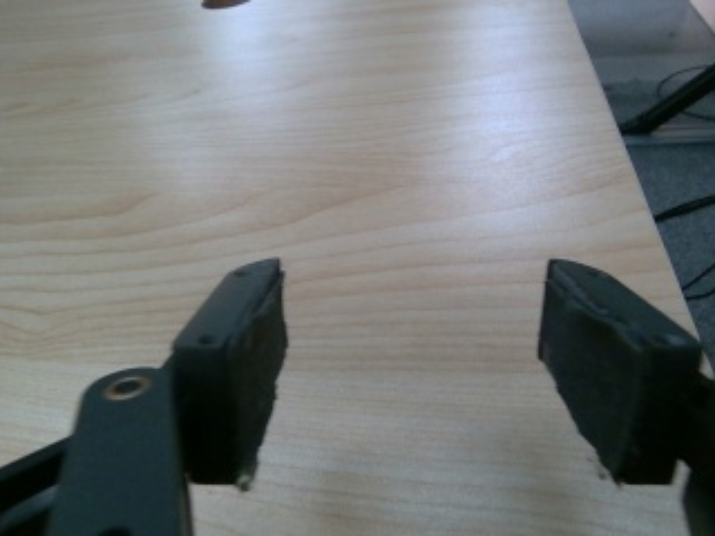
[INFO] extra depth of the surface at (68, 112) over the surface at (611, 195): 118 millimeters
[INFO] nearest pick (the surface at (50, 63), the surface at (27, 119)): the surface at (27, 119)
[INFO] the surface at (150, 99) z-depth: 287 millimeters
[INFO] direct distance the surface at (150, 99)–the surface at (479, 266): 227 millimeters
